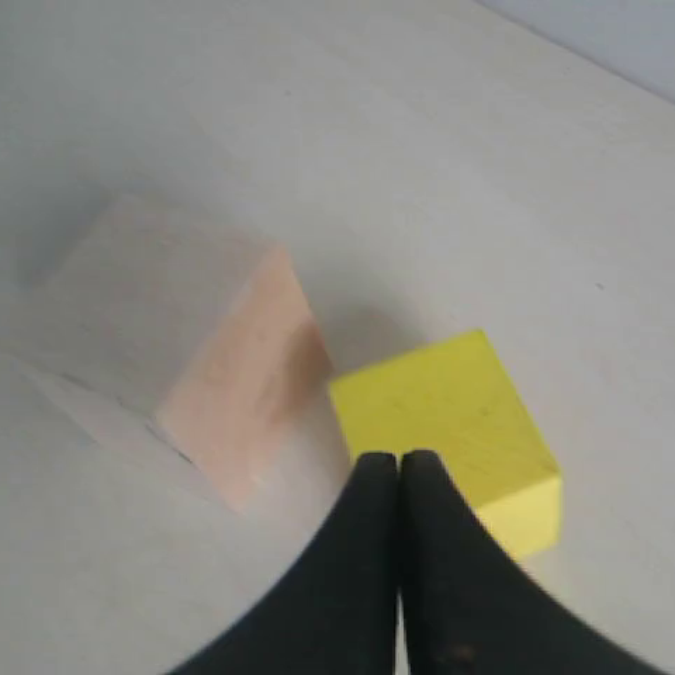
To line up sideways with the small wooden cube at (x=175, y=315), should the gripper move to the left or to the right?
Left

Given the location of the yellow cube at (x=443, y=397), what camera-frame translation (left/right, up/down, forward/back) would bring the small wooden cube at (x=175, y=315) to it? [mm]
Right: 96 mm, down: 28 mm, back: 17 mm

